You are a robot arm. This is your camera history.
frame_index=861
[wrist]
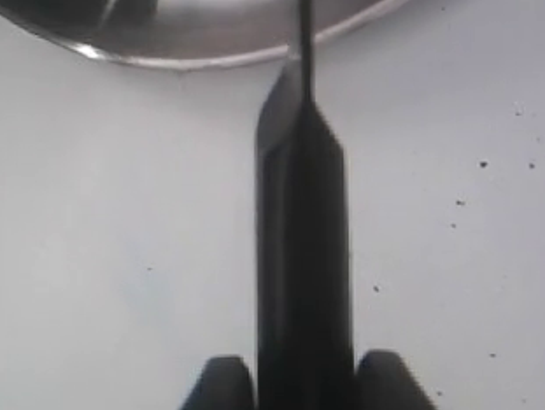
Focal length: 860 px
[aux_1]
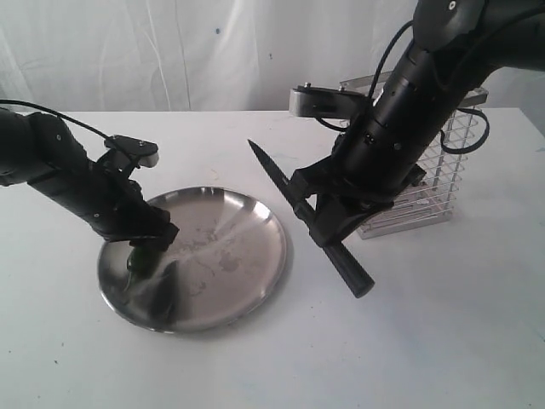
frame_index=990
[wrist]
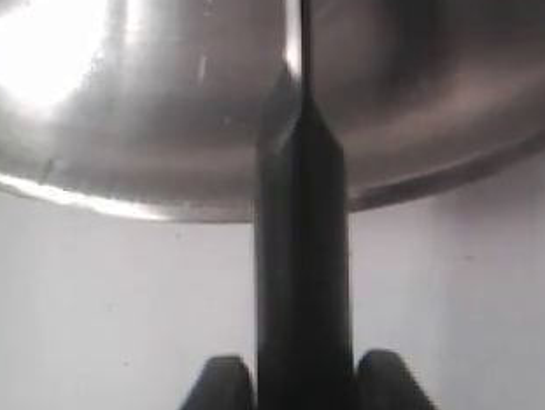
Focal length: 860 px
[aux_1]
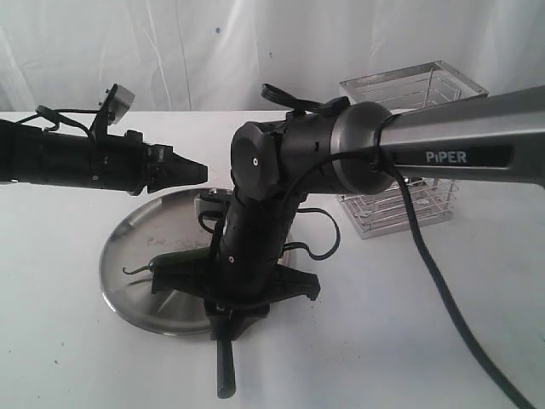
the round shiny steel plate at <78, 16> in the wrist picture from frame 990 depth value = 150 millimeters
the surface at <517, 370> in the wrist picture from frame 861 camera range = 260 millimeters
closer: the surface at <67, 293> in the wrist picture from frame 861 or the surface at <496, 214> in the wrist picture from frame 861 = The surface at <496, 214> in the wrist picture from frame 861
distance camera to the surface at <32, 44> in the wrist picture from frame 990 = 154 millimeters
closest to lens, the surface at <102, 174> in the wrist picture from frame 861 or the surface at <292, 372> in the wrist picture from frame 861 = The surface at <292, 372> in the wrist picture from frame 861
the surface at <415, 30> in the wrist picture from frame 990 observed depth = 140 millimeters
